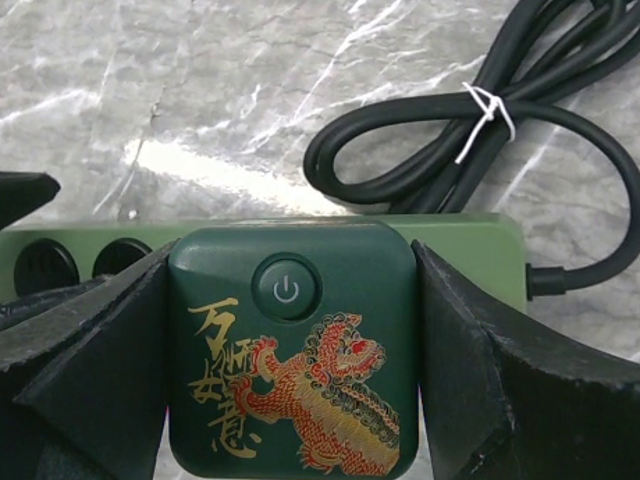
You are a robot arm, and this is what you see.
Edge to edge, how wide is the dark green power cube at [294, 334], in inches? Roughly 2.1 inches.
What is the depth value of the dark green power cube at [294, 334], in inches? Roughly 4.6 inches.
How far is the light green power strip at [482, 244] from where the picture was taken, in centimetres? Roughly 18.9 centimetres.
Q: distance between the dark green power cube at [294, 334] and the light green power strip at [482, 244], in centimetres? Roughly 9.6 centimetres.
